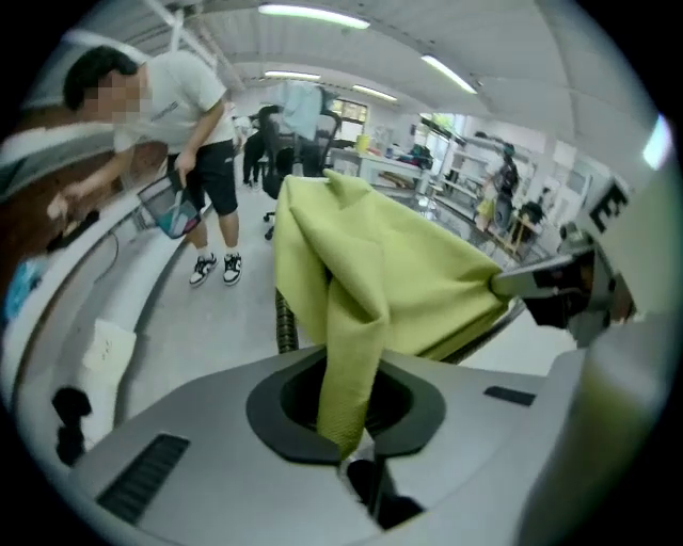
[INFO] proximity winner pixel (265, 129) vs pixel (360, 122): Pixel (265, 129).
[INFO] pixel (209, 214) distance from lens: 5 feet.
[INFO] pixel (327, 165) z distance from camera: 4 feet.
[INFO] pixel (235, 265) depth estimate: 3 feet.
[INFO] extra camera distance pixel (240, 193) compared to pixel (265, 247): 3 feet.
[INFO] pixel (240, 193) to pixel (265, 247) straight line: 5 feet.
